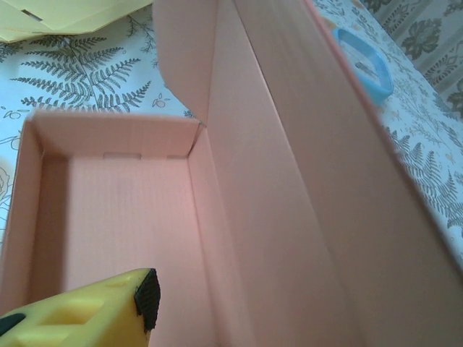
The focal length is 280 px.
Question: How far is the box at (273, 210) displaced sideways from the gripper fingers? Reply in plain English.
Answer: It's 16 mm right.

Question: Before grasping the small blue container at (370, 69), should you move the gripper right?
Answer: yes

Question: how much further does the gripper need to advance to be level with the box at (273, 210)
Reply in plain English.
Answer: 33 mm along the approach axis.

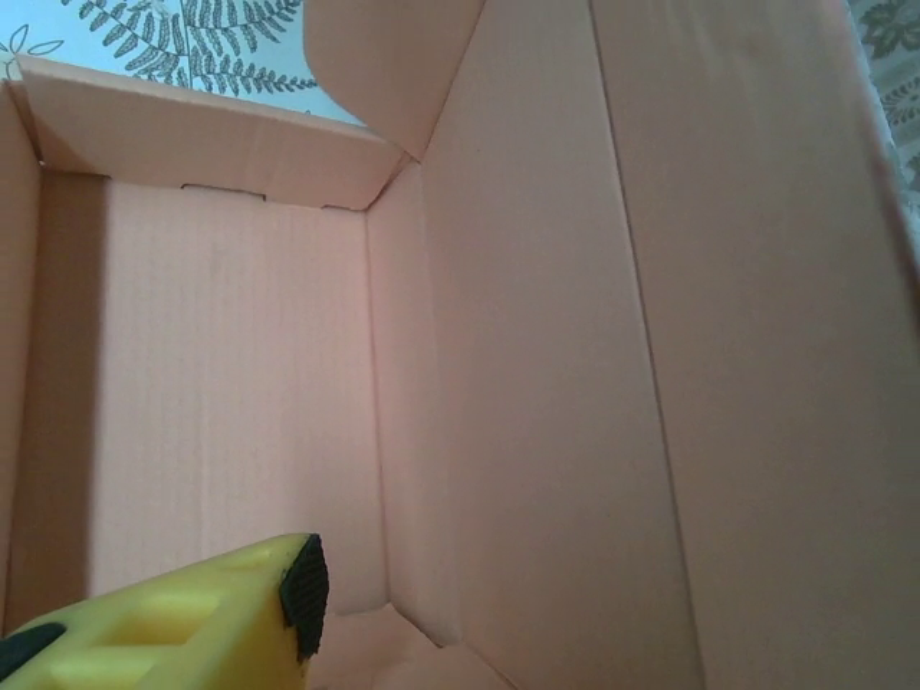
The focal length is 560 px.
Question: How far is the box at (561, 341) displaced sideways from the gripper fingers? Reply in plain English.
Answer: It's 16 mm right.

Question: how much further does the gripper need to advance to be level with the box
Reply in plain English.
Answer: 18 mm along the approach axis.

